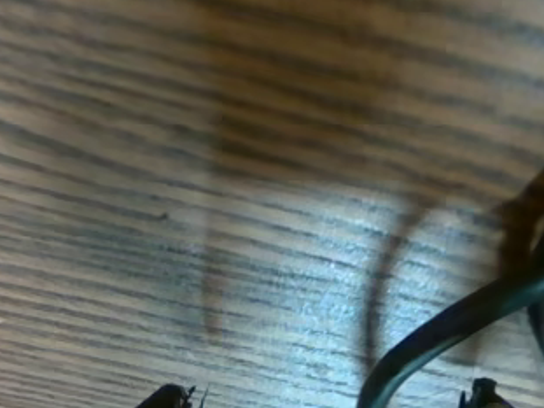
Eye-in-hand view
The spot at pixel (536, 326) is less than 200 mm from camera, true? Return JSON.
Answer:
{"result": true}
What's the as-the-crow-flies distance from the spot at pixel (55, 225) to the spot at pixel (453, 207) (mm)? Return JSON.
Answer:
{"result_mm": 66}
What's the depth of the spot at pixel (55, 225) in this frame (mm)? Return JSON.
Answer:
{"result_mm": 100}
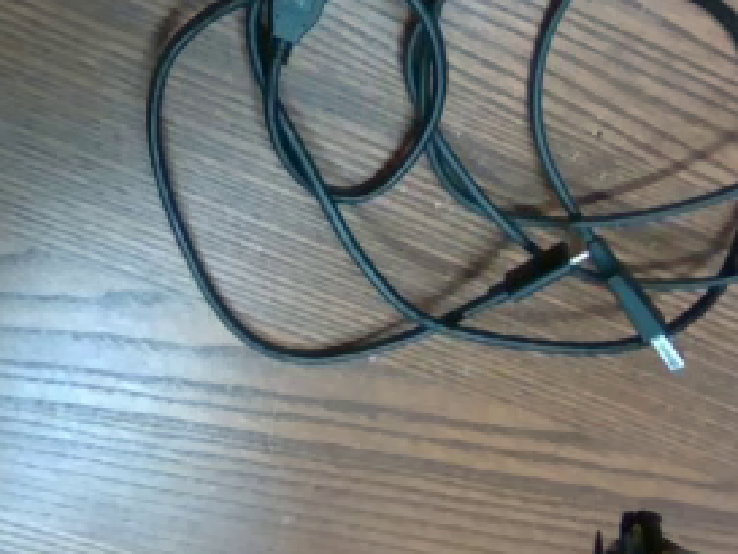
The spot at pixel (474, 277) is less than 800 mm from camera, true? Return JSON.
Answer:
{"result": true}
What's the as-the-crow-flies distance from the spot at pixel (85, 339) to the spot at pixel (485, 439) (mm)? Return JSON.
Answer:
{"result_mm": 162}
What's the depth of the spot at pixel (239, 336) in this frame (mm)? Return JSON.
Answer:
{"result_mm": 320}
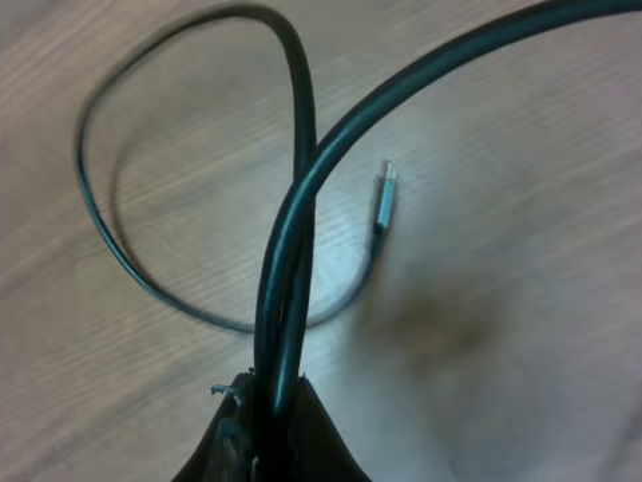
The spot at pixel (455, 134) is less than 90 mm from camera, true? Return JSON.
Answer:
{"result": false}
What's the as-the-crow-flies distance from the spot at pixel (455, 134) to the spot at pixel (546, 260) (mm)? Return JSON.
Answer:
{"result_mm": 77}
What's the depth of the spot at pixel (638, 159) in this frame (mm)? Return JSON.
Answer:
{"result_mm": 217}
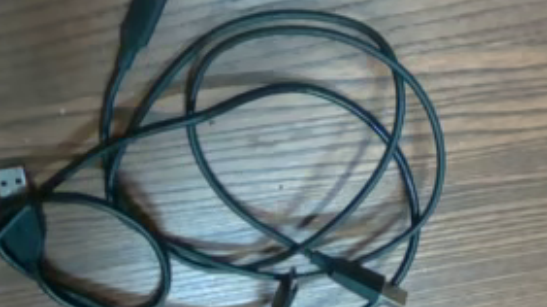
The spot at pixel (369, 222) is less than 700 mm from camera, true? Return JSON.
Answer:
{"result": true}
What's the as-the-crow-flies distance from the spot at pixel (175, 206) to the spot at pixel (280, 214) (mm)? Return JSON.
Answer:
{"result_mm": 50}
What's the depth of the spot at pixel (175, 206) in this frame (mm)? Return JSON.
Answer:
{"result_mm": 299}
